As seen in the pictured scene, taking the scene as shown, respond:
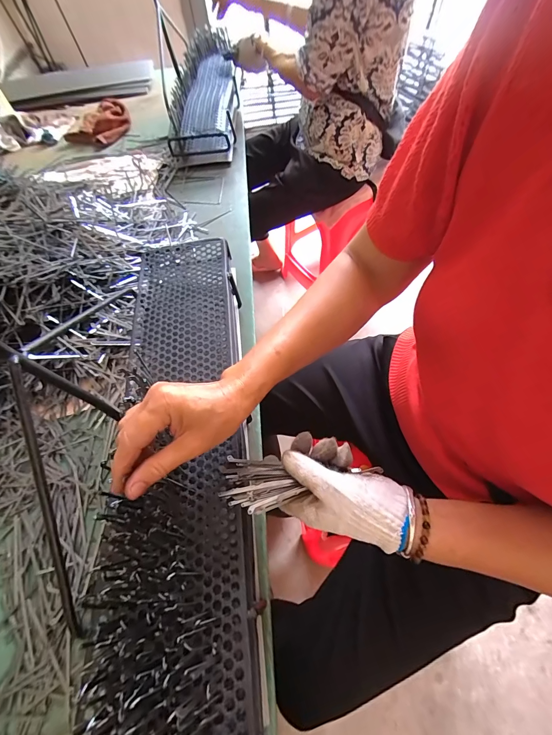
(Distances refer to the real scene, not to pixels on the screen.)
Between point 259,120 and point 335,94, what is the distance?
5.672 feet

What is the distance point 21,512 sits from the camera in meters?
0.422

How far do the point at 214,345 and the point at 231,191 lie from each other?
0.538m

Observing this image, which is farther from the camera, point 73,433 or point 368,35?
point 368,35

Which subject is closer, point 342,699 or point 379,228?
point 379,228

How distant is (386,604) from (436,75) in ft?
9.082

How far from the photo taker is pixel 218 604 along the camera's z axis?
0.919 ft

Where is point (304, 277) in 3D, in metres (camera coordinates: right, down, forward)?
(0.131, -0.410, 1.416)

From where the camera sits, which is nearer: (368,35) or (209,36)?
(368,35)

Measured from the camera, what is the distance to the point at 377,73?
715mm

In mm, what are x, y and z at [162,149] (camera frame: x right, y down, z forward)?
(-332, -638, 914)

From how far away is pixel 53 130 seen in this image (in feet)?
3.425

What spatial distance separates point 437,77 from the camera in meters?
1.948

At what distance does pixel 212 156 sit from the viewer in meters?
0.813

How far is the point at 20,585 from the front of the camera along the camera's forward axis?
14.78 inches

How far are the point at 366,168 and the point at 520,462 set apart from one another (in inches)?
35.11

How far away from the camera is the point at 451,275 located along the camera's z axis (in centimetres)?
27.5

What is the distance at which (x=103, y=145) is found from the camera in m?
0.933

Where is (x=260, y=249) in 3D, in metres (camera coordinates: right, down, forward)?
(-0.067, -0.524, 1.387)

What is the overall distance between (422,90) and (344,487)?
2633mm

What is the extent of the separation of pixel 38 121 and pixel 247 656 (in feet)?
5.078

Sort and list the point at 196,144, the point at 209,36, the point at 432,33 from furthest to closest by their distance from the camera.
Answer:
1. the point at 432,33
2. the point at 209,36
3. the point at 196,144

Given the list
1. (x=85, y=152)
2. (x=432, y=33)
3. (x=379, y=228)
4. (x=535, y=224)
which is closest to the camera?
(x=535, y=224)
